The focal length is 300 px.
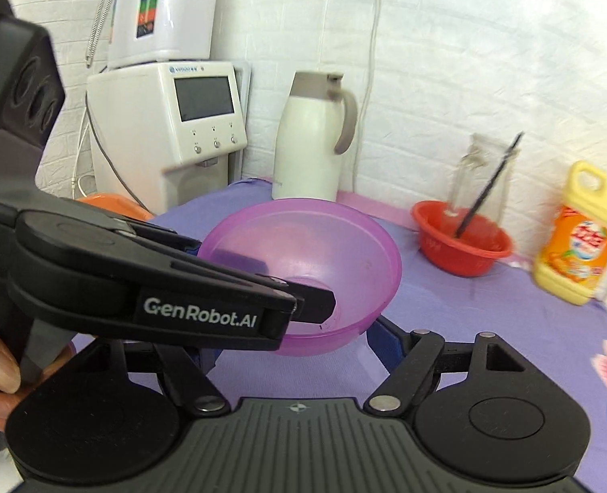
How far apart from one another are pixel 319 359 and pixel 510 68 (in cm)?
57.1

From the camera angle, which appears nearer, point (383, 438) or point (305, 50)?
point (383, 438)

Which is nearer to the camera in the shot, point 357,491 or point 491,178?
point 357,491

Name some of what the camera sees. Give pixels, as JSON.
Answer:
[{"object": "white water dispenser", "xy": [170, 119]}]

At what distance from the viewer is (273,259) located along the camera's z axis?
0.151 meters

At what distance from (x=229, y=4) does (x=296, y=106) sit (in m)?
0.419

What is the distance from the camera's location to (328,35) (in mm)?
512

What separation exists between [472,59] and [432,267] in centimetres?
39.2

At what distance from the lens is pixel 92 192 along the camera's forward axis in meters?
0.796

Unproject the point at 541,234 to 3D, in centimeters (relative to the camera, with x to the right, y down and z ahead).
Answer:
(47.8, -2.3, 46.2)

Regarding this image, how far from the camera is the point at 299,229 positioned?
15.4 centimetres

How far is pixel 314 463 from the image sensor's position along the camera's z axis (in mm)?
41

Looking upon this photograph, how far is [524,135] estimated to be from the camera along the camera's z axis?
0.414m

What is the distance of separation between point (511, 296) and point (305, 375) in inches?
13.84

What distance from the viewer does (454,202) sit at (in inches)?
16.30

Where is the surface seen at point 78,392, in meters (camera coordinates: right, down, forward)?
(-0.052, 0.034, 0.048)

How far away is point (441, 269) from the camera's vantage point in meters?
0.432

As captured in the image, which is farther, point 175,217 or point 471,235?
point 175,217
